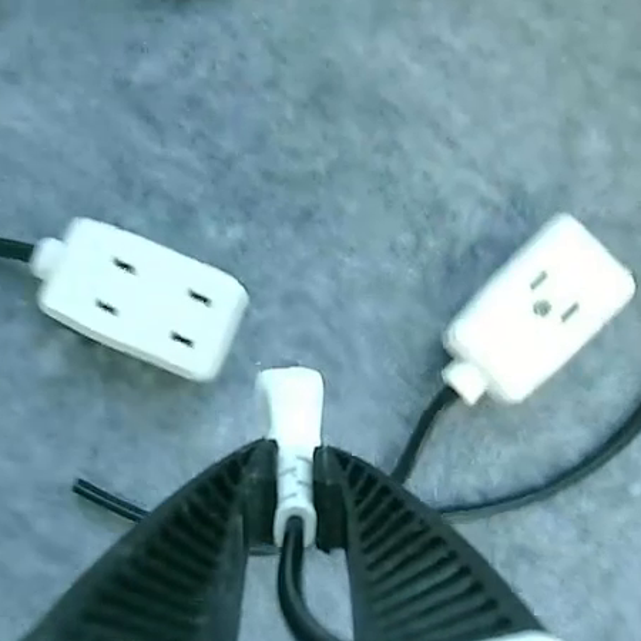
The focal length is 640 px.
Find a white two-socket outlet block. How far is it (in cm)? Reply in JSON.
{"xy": [141, 296], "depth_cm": 17.2}
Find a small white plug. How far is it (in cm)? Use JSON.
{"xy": [289, 406], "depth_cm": 13.9}
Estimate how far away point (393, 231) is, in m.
0.196
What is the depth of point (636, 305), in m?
0.197
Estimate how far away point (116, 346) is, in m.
0.174
